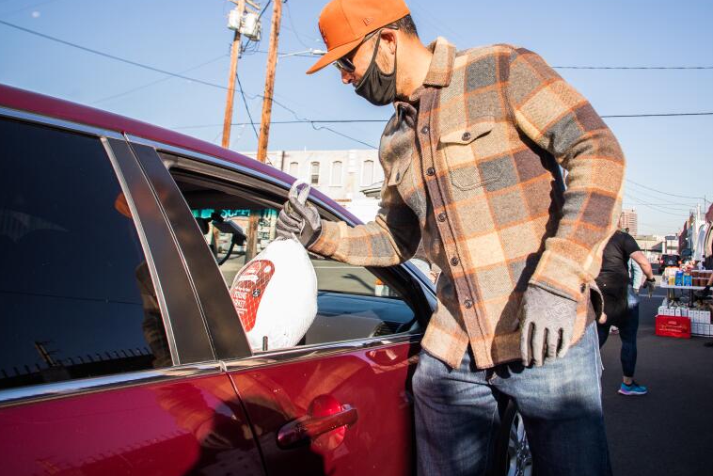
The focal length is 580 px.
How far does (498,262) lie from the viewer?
162 cm

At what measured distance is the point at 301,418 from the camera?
148 cm

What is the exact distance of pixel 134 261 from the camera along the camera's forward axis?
1.33 m

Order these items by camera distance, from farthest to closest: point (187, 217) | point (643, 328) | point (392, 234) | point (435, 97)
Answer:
point (643, 328) → point (392, 234) → point (435, 97) → point (187, 217)

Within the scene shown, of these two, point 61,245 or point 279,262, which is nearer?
point 61,245

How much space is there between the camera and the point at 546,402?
1.54 meters

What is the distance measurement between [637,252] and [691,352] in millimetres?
3147

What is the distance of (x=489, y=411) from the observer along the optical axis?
1.74m

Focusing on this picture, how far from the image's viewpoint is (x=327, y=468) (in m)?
1.55

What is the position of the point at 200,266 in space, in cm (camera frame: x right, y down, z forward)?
(-37, 6, 146)

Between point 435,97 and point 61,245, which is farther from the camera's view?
point 435,97

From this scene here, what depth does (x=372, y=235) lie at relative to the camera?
207 centimetres

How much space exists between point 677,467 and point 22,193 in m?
4.41

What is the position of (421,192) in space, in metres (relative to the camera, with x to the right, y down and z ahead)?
(0.21, -0.14, 1.81)

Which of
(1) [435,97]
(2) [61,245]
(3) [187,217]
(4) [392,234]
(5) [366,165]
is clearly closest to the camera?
(2) [61,245]

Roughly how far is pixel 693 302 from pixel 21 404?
1482 cm

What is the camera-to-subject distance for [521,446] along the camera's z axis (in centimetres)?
292

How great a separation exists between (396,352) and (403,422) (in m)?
0.22

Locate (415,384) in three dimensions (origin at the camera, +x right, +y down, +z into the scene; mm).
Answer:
(185, 444, 1831)

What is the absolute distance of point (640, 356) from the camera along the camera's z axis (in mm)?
8479

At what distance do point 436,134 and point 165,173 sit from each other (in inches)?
29.5

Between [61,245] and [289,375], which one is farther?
[289,375]

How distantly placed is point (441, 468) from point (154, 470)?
91 cm
